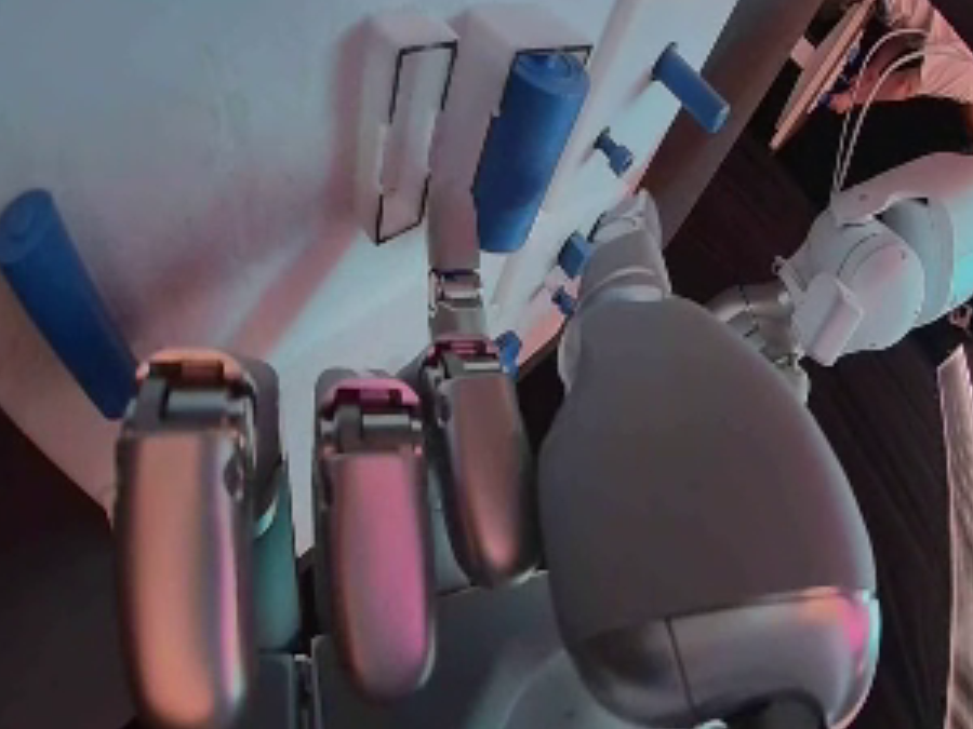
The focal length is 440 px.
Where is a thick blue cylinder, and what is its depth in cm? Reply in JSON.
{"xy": [543, 98], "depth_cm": 11.9}
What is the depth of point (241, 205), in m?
0.096
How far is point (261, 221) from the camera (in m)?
0.104
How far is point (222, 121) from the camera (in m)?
0.078
